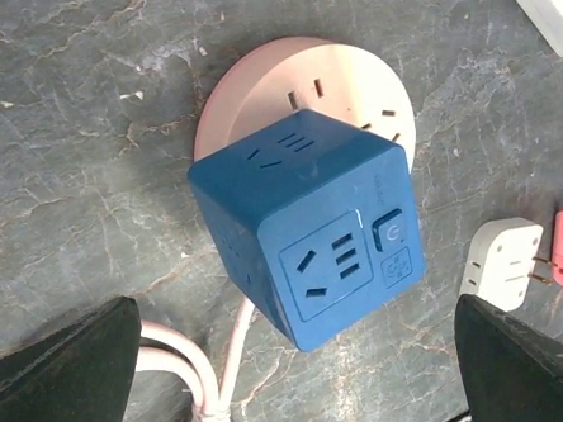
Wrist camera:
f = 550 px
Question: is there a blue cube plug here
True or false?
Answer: true

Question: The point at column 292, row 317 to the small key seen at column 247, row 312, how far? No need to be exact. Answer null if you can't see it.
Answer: null

